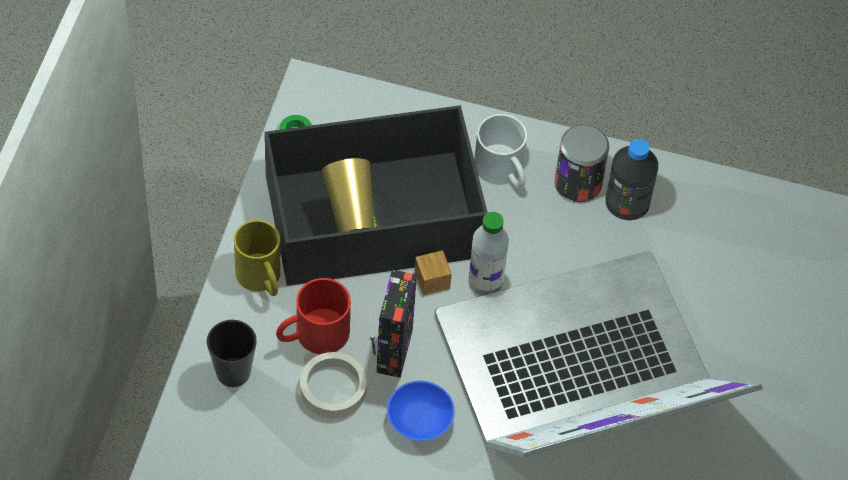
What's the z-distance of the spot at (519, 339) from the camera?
Approximately 3.39m.

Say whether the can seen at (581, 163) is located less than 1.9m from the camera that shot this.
No.

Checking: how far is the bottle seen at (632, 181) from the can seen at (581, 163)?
Approximately 0.08m.

